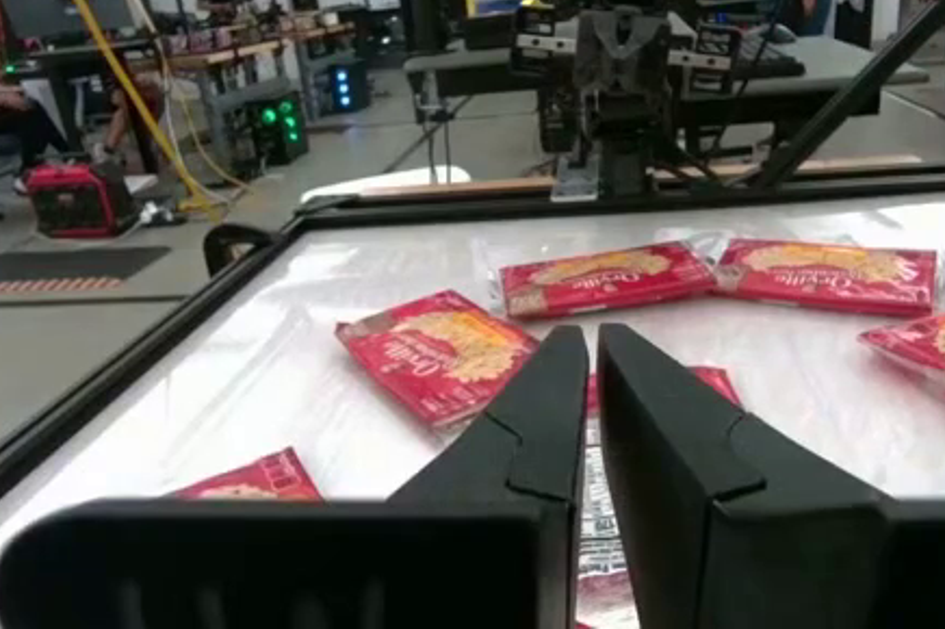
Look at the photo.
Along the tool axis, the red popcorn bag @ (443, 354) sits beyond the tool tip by 319 mm.
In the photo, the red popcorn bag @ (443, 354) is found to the left of the gripper.
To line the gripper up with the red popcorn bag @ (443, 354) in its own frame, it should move 68 mm to the left and 172 mm down.
